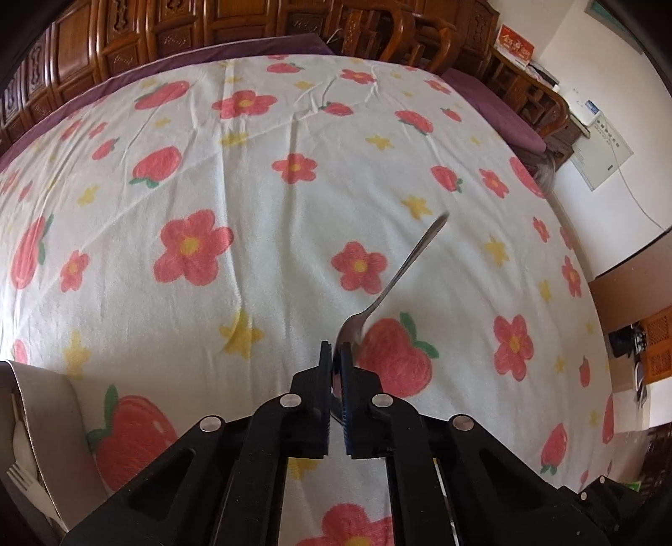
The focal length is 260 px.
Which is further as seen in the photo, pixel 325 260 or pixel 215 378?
pixel 325 260

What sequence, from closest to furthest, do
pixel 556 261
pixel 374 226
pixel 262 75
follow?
pixel 374 226
pixel 556 261
pixel 262 75

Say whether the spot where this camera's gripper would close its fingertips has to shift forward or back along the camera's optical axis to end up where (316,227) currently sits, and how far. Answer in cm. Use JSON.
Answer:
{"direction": "forward", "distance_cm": 3.5}

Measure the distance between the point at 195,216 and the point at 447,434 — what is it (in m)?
0.181

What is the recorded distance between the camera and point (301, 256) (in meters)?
0.156

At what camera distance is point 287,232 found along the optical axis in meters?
0.160

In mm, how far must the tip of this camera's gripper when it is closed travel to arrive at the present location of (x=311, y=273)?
50

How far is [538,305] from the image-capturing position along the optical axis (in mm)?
184

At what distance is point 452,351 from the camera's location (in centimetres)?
15.2

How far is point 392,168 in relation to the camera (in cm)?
20.4

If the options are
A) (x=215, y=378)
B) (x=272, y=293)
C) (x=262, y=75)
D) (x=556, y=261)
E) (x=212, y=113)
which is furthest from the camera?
(x=262, y=75)

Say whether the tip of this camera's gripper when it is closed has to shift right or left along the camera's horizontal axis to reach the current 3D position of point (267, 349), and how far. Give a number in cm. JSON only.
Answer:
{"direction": "left", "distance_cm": 3.6}

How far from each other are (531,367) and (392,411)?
0.171m

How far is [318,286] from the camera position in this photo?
0.151m

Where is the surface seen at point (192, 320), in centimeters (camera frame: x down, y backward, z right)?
(2.0, -12.9, -8.0)

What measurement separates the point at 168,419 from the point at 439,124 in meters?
0.389

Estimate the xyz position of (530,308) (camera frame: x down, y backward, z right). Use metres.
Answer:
(0.020, -0.181, 0.172)

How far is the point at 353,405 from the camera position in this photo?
0.079 m

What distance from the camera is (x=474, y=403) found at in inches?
5.55

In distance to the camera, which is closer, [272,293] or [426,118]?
[272,293]

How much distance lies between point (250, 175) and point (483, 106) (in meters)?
0.798

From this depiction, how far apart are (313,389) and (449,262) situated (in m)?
0.140

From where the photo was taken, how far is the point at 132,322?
119mm

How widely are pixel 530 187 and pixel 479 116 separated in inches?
6.46

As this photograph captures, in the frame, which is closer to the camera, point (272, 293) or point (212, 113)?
point (272, 293)

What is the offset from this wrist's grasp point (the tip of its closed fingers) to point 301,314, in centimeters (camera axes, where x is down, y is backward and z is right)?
(-1.9, -1.2, -1.9)

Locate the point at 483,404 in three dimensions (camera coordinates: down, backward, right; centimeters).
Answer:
(8.0, -14.2, 10.0)
